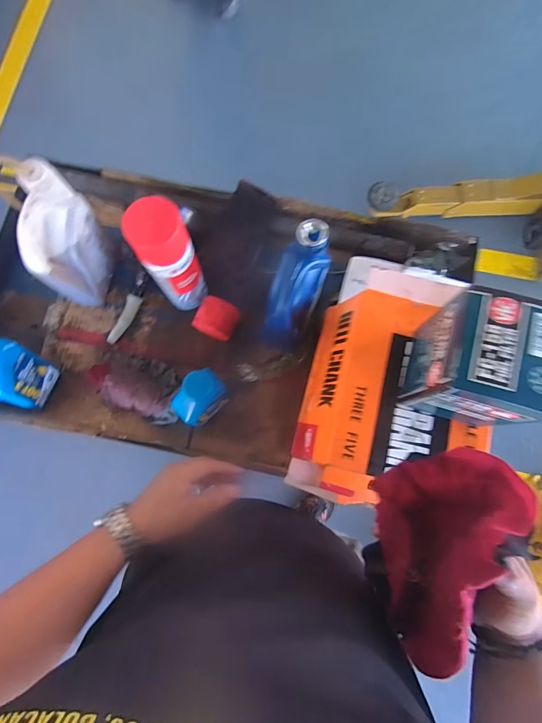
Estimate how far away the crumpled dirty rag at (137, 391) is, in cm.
61.2
